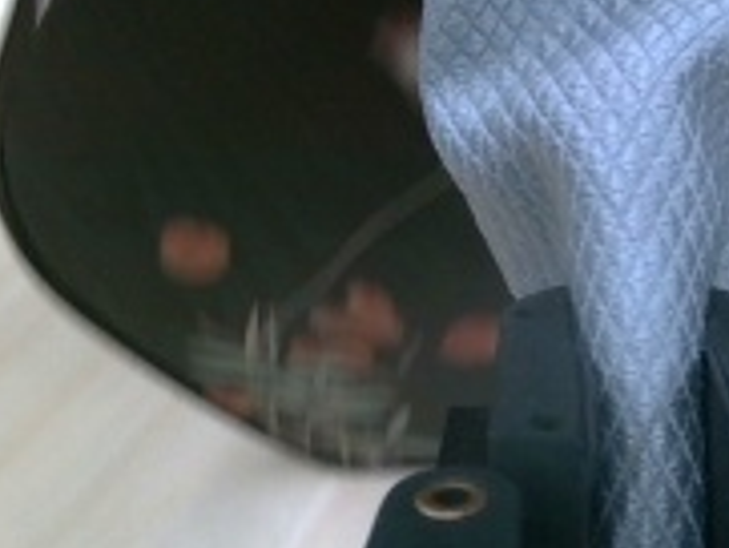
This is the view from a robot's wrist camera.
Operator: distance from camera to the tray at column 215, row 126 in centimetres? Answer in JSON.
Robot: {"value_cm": 16.7}
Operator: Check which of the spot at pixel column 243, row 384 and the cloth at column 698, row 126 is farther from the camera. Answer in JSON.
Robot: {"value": "spot at pixel column 243, row 384"}
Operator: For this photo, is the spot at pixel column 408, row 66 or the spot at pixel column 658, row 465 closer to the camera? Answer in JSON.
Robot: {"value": "spot at pixel column 658, row 465"}
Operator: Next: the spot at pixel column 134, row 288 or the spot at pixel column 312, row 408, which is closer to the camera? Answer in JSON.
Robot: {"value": "spot at pixel column 134, row 288"}
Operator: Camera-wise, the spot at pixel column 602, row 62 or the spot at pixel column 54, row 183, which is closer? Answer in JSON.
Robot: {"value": "spot at pixel column 602, row 62"}
